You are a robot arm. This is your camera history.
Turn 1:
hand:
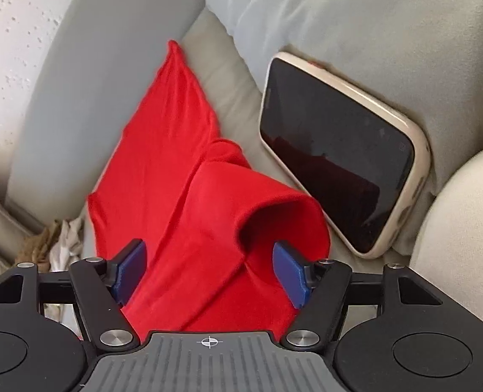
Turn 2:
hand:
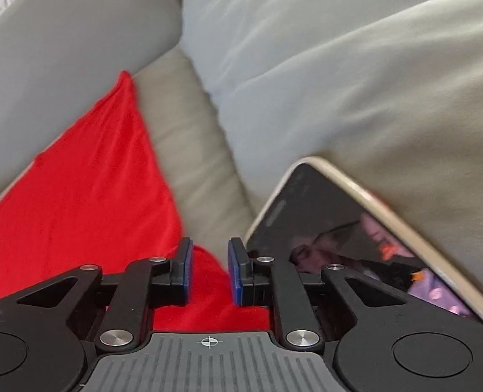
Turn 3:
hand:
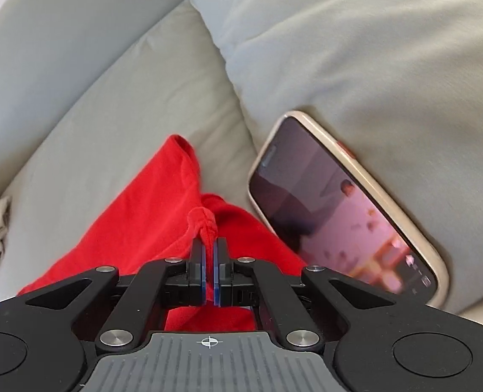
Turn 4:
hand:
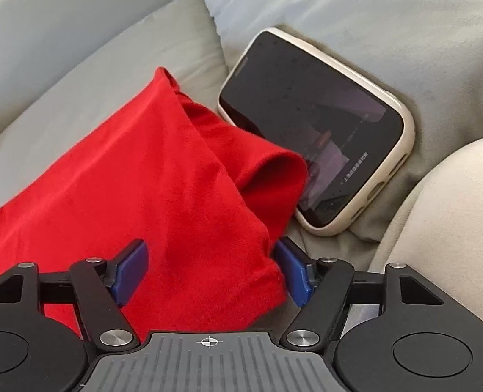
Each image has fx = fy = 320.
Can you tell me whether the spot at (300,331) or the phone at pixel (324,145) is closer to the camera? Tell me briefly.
The spot at (300,331) is closer.

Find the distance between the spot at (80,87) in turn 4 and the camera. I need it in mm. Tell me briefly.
That's 451 millimeters.

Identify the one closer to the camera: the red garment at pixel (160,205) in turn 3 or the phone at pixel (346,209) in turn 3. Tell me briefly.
The phone is nearer the lens.

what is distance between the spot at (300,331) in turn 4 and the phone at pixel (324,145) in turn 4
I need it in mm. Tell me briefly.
Around 128 millimeters, point to point.

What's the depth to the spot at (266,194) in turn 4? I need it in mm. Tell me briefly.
I'd say 177 millimeters.

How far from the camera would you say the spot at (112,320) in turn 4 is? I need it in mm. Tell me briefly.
The spot at (112,320) in turn 4 sits about 64 millimeters away.

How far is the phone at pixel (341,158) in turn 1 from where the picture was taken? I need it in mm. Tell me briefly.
Maybe 184 millimeters.

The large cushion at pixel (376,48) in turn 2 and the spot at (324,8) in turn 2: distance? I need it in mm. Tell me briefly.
65 millimeters

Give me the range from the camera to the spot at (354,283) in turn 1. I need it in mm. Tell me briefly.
Close to 91 millimeters.

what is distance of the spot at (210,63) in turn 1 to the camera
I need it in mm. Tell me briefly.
Roughly 425 millimeters from the viewpoint.

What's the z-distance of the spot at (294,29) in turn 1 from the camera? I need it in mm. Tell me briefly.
212 millimeters.

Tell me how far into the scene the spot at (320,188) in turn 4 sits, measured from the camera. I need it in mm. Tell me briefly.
Estimated at 170 millimeters.

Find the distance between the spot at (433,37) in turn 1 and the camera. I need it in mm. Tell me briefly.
Approximately 111 millimeters.

